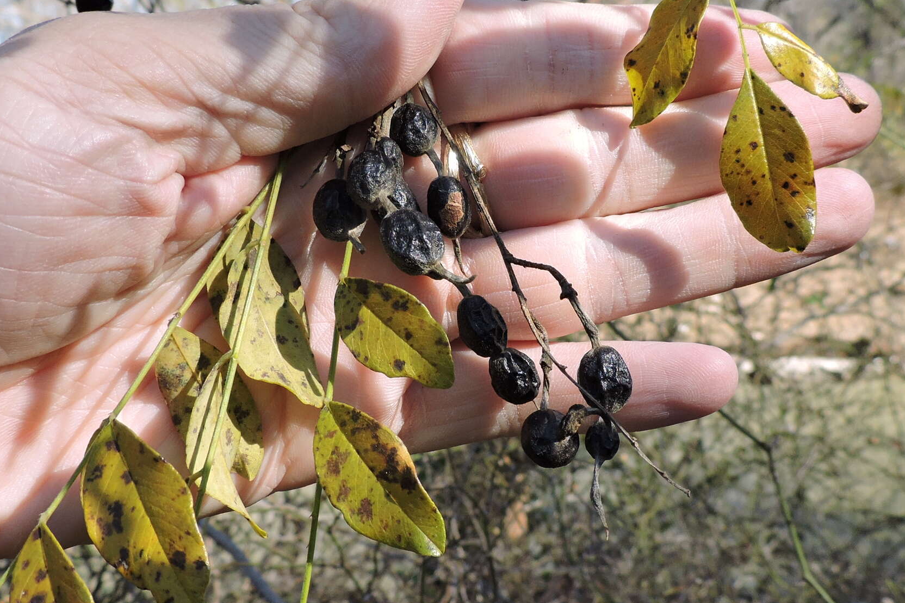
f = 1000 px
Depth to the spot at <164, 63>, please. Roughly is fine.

23 cm.

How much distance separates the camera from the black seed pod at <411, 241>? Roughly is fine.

20 cm.

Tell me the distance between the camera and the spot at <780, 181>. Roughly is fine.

19 cm.

